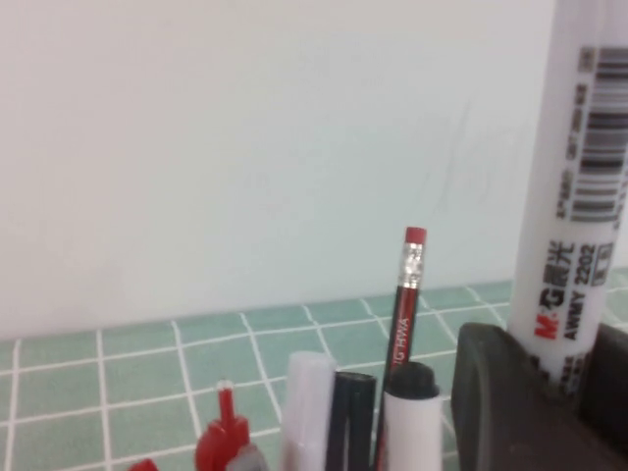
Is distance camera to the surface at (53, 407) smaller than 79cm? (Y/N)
Y
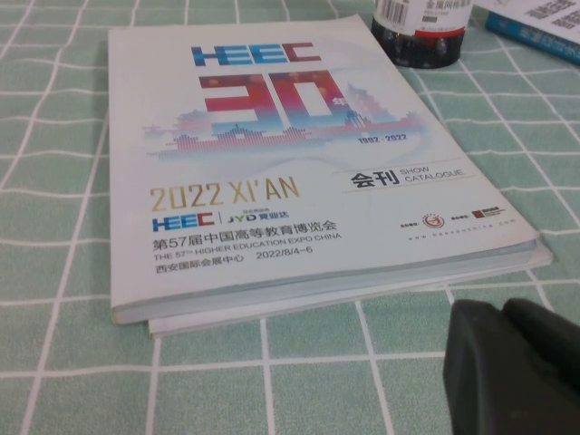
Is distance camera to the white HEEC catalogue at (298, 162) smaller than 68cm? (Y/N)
Y
